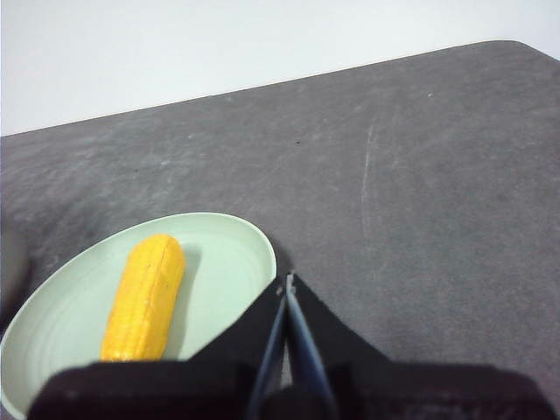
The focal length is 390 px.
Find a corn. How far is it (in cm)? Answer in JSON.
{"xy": [141, 315], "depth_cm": 25.4}
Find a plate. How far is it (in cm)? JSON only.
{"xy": [53, 336], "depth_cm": 30.0}
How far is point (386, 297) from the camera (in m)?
0.274
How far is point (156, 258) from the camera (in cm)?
30.0
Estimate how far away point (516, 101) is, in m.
0.481
